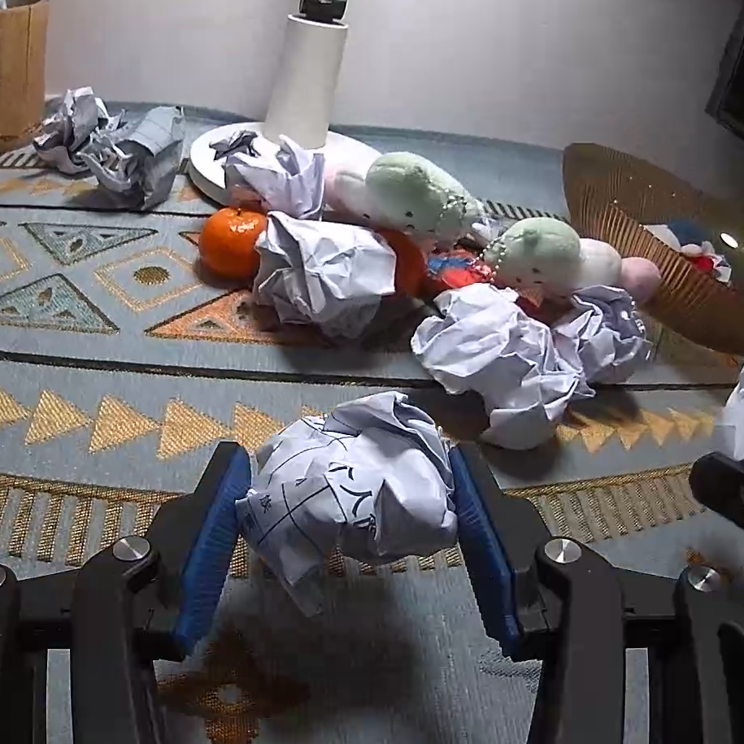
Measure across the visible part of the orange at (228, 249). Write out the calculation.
Real span ≈ 3.6 cm
Edge pixels: (222, 278), (237, 207)
Span in pixels = sqrt((237 - 222)^2 + (278 - 207)^2) = 73 px
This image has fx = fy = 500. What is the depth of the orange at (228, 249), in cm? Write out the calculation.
Depth = focal length * real span / span in pixels = 500 * 3.6 / 73 = 24.7 cm
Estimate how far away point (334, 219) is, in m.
0.261
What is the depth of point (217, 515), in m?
0.088
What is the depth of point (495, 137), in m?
0.459
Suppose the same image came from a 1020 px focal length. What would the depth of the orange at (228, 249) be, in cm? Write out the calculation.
Depth = focal length * real span / span in pixels = 1020 * 3.6 / 73 = 50.3 cm
